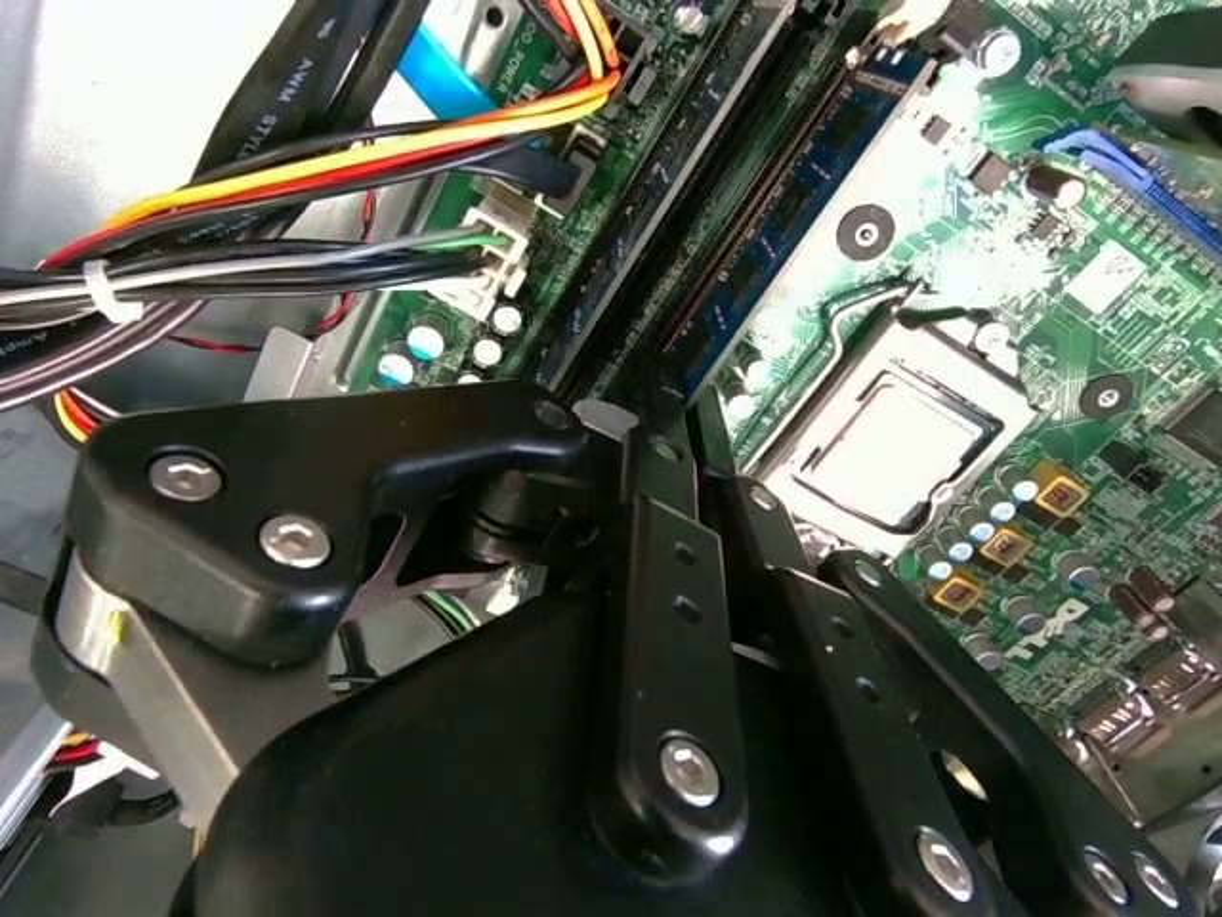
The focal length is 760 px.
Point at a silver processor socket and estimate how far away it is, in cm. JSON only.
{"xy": [909, 419], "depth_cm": 17.4}
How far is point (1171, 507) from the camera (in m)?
0.194
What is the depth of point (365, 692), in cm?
6.8
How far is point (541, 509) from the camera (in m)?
0.112
